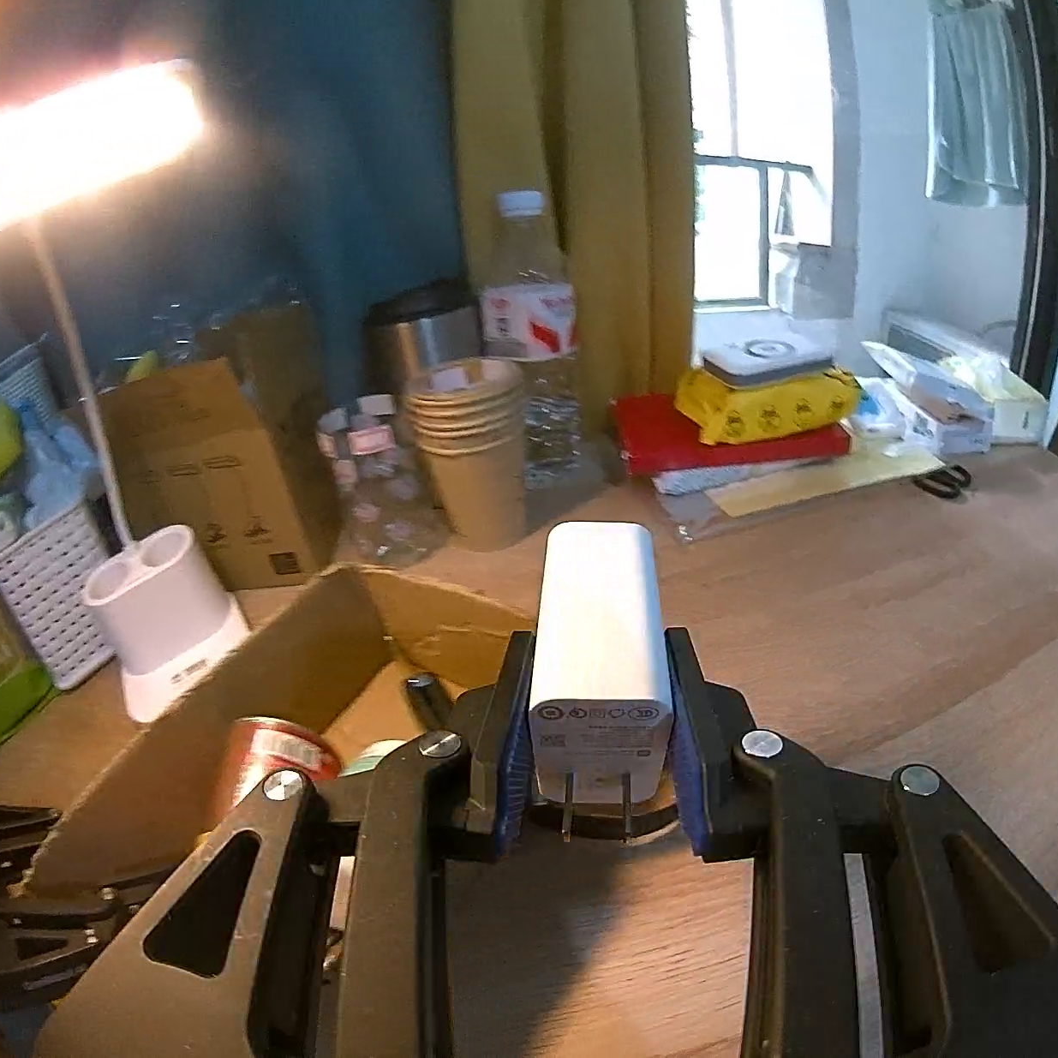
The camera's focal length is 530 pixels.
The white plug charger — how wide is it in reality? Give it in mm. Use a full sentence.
Edge to edge, the white plug charger spans 27 millimetres.

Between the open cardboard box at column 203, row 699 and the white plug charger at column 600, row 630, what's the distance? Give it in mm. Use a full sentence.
The white plug charger lies at a distance from the open cardboard box of about 186 millimetres.

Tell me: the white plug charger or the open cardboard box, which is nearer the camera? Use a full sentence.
Of the white plug charger and the open cardboard box, nearest the camera position is the white plug charger.

